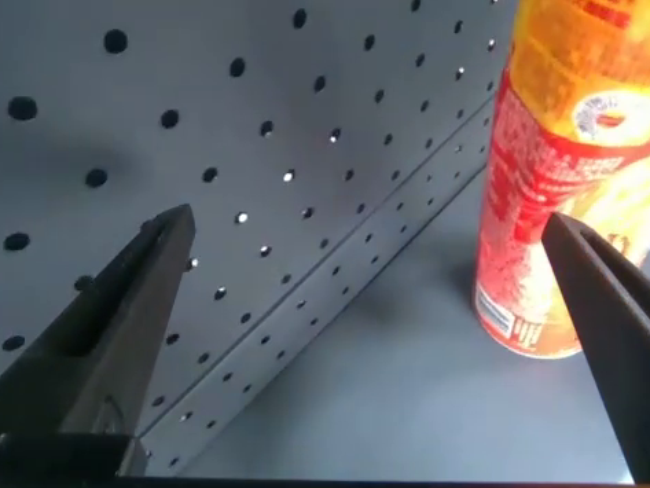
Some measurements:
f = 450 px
(1) What's the distance to the surface at (7, 465) from the camera position?
Solution: Looks like 0.061 m.
(2) I'm trying to figure out if the surface at (227, 74) or the surface at (41, 367) is closer to the camera. Which?
Solution: Looks like the surface at (41, 367).
(3) What's the depth to the surface at (58, 77)?
Solution: Depth: 0.098 m.
(4) If I'm looking through this camera, how far away is the surface at (264, 169)?
Solution: Close to 0.159 m.
(5) What distance separates the surface at (54, 366) from the camera?
Solution: That's 0.076 m.
(6) I'm wondering how far the surface at (227, 74) is from the surface at (41, 367).
Solution: My estimate is 0.088 m.
(7) what is distance of the surface at (136, 135) to the camera
Solution: That's 0.118 m.
(8) How far is the surface at (7, 465) from the surface at (264, 169)?
Solution: roughly 0.116 m
